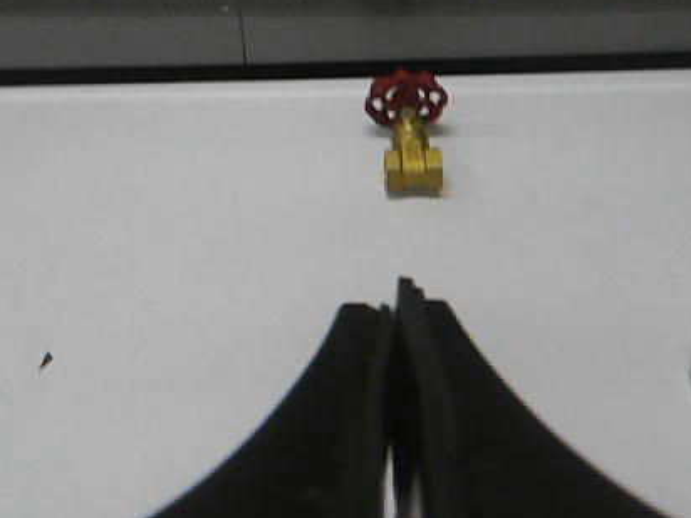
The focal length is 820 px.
The camera is separated from the surface at (659, 9) by 54.0 centimeters.
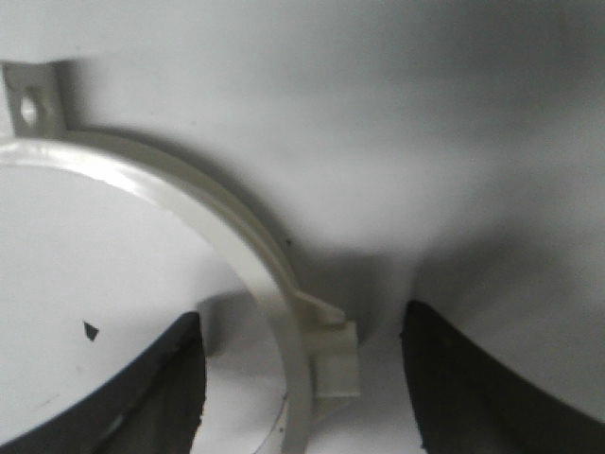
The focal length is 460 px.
The camera is separated from the surface at (64, 350) by 13.1 centimeters.
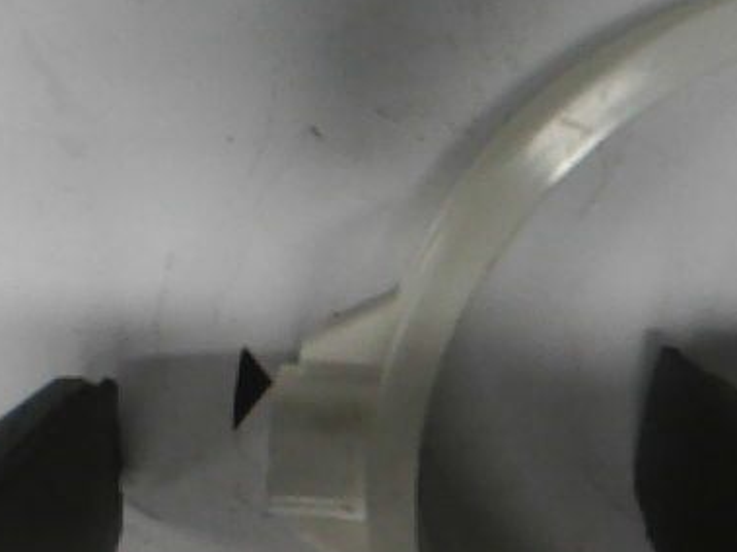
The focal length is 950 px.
The camera is separated from the surface at (434, 345) by 12.1 centimeters.
